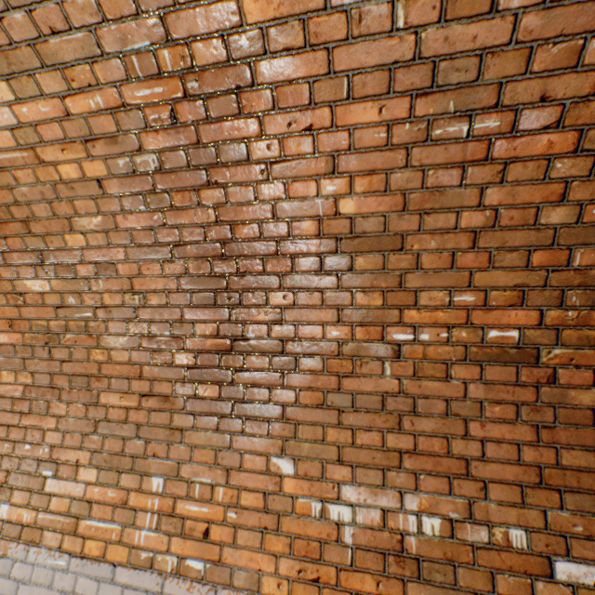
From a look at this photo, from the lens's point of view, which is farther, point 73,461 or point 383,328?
point 73,461

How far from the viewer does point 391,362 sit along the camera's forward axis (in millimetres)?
1561

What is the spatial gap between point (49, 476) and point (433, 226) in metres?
2.74

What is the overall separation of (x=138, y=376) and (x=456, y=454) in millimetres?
1868

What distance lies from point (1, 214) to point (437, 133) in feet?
8.10

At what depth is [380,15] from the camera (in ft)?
3.41

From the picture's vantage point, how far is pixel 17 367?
2105mm

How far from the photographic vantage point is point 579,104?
109cm

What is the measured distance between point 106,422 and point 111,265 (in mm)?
1011

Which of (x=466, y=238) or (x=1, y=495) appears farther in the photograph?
(x=1, y=495)

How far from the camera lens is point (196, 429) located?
178 centimetres

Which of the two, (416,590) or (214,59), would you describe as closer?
(214,59)

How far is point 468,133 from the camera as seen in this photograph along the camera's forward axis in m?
1.20

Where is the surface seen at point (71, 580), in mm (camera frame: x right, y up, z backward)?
(-1309, -1637, -1721)

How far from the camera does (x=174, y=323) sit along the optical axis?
181 cm

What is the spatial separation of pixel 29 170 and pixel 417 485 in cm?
266

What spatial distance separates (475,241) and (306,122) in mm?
926

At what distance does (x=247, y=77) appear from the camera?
122cm

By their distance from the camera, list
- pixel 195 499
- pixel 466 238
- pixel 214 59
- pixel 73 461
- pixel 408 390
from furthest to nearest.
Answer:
1. pixel 73 461
2. pixel 195 499
3. pixel 408 390
4. pixel 466 238
5. pixel 214 59

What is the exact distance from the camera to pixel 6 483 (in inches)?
77.7

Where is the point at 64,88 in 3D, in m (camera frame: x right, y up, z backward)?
(-1.06, 0.95, -1.36)

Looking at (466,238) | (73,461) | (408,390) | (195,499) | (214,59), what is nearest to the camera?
(214,59)

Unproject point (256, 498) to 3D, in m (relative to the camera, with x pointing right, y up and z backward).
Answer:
(-0.23, -1.11, -1.63)
